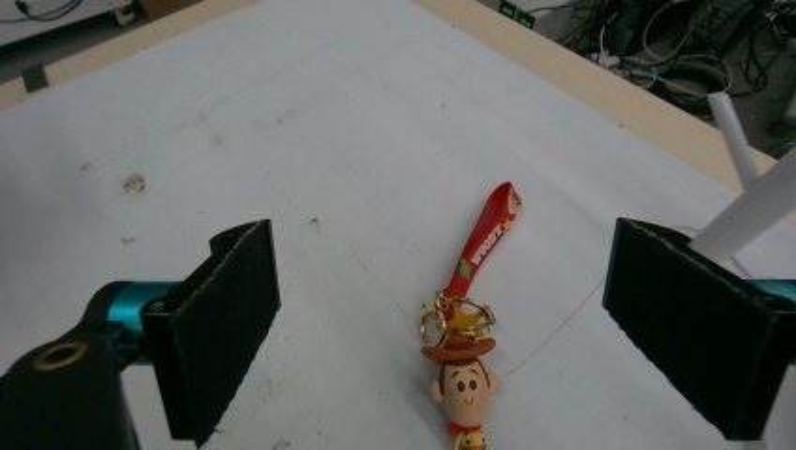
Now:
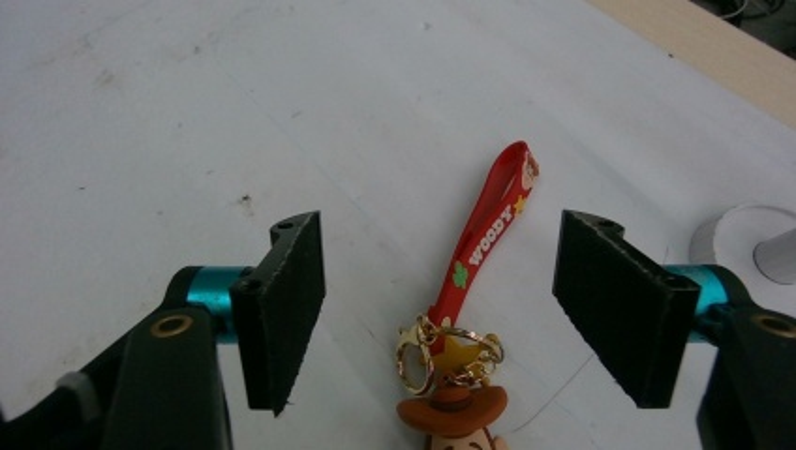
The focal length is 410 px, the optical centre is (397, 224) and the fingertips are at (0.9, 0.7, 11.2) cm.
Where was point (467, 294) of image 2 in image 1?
[471, 283]
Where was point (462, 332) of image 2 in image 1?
[466, 300]
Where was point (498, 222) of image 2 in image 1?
[491, 235]
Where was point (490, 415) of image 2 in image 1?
[484, 351]
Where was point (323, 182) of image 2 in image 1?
[369, 210]
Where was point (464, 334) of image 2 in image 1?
[468, 301]
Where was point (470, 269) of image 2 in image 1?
[472, 266]
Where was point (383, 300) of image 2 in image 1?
[411, 288]
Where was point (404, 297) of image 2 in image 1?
[425, 286]
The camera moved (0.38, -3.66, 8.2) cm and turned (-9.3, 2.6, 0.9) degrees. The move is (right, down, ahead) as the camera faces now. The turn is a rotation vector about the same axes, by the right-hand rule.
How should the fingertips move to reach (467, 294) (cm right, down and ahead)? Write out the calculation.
Match in image 1: (471, 283)
Lens distortion: small
Without the rotation = (471, 283) rotated by (9.3, -2.6, -0.9) degrees = (452, 215)
Shift in y = 215 − 294 = -79 px
Pixels from centre = 215 − 224 = -9 px
Depth = (focal length × move down − pixels from centre × move ahead) / shift = (410 × (-3.66) − (-9) × 8.2) / (-79) = (-1500.6 − (-73.8)) / (-79) = -1426.8 / (-79) = 18.1 cm
Right of the camera = (x − centre x) × depth / focal length = (467 − 397) × 18.1 / 410 = 3.1 cm
Down from the camera = (y − centre y) × depth / focal length = (294 − 224) × 18.1 / 410 = 3.1 cm
From the fingertips = (right, down, depth) − fingertips = (3.1, 3.1, 18.1) − (0.9, 0.7, 11.2) = (2.2, 2.4, 6.9) cm
Is that point where the fingertips would close? no
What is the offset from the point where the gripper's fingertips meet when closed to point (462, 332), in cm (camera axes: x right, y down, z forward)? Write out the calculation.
Match in image 1: (466, 300)
Lens distortion: small
Without the rotation = (466, 300) rotated by (9.3, -2.6, -0.9) degrees = (447, 231)
Shift in y = 231 − 332 = -101 px
Pixels from centre = 231 − 224 = 7 px
Depth = (focal length × move down − pixels from centre × move ahead) / shift = (410 × (-3.66) − 7 × 8.2) / (-101) = (-1500.6 − 57.4) / (-101) = -1558 / (-101) = 15.4 cm
Right of the camera = (x − centre x) × depth / focal length = (462 − 397) × 15.4 / 410 = 2.4 cm
Down from the camera = (y − centre y) × depth / focal length = (332 − 224) × 15.4 / 410 = 4.1 cm
From the fingertips = (right, down, depth) − fingertips = (2.4, 4.1, 15.4) − (0.9, 0.7, 11.2) = (1.5, 3.4, 4.2) cm
Is that point where the fingertips would close? no
